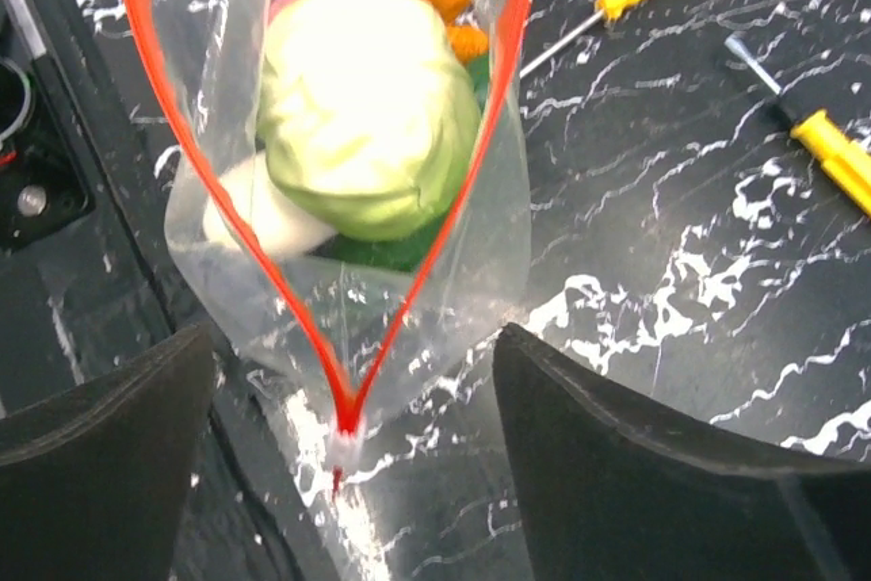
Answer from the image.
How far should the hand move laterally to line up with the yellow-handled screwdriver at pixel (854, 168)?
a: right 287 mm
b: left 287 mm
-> a
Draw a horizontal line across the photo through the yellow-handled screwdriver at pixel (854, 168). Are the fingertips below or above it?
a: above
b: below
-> b
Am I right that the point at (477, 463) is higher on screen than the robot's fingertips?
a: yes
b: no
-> b
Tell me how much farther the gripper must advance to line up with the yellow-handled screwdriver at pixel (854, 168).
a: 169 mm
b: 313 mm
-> a
